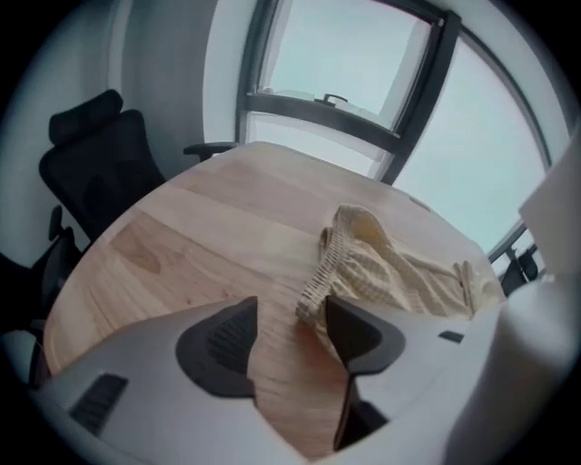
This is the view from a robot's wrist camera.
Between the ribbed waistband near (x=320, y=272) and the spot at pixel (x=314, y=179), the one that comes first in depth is the ribbed waistband near (x=320, y=272).
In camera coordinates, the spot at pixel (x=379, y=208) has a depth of twelve inches.
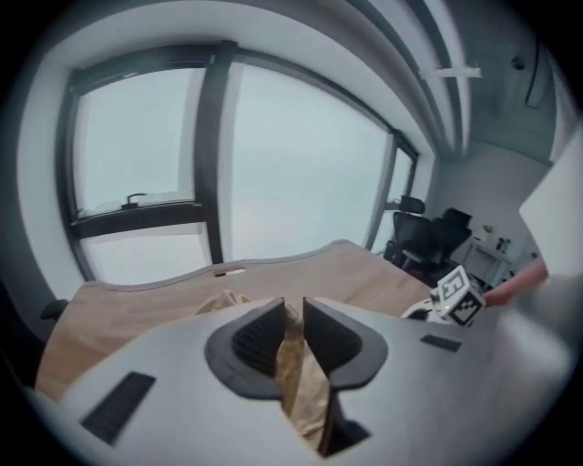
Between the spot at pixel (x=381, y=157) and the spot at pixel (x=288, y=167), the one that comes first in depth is the spot at pixel (x=288, y=167).
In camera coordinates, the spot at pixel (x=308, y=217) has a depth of forty-one inches.
